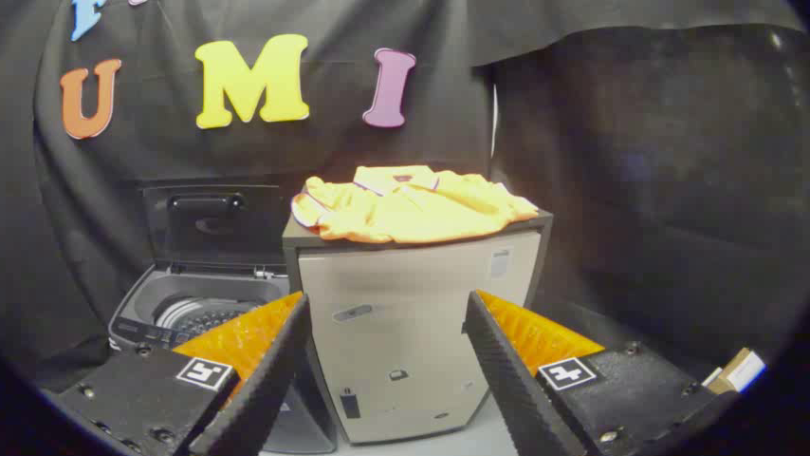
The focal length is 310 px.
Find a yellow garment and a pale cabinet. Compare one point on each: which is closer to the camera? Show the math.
Yellow garment: pixel (410, 204), depth: about 48.4 cm
Pale cabinet: pixel (418, 335), depth: about 42.2 cm
Comparison: 42.2 < 48.4
Answer: pale cabinet
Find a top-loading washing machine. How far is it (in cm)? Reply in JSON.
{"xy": [195, 307], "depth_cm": 61.2}
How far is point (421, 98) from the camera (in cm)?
102.3
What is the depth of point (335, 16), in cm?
86.1
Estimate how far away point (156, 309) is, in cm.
51.3
